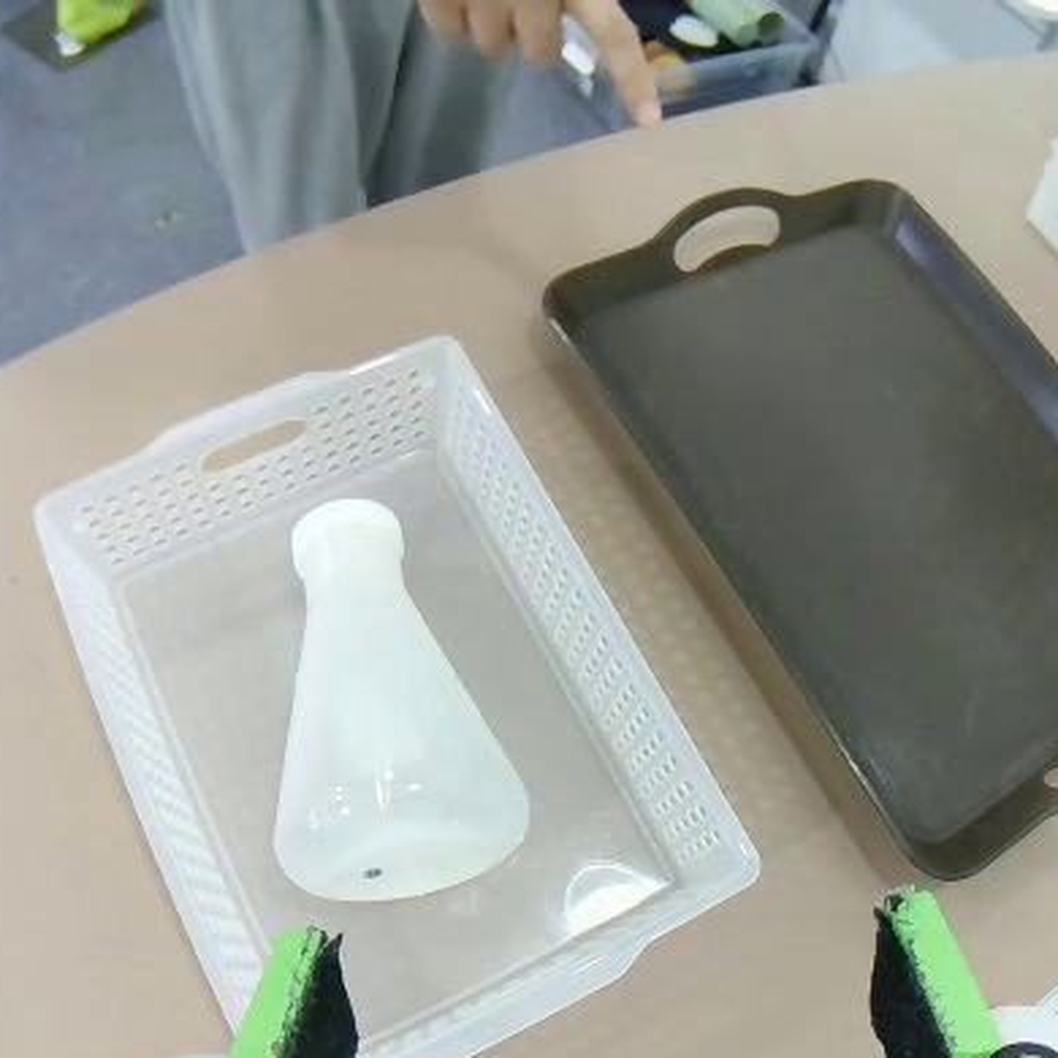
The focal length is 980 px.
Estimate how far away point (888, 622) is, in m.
0.507
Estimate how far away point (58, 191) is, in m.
1.602
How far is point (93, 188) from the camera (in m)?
1.605
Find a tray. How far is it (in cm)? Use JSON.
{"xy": [166, 549], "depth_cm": 46.4}
